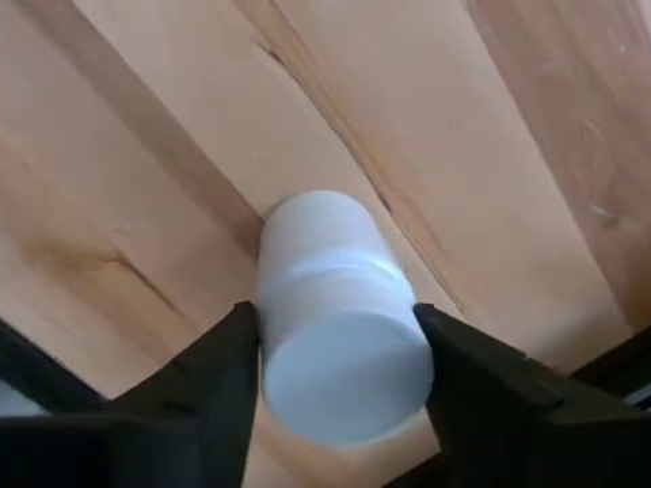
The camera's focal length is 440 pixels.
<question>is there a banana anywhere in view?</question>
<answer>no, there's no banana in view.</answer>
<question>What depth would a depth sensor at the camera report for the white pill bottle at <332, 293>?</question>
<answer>approximately 8.7 cm</answer>
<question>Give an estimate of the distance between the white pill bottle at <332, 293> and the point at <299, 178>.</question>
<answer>approximately 6.1 cm</answer>
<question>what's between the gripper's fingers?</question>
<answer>a white, bottle-shaped container is between the fingers.</answer>
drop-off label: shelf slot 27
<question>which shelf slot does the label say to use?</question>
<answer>the label says shelf slot 27.</answer>
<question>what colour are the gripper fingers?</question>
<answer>the gripper fingers are black.</answer>
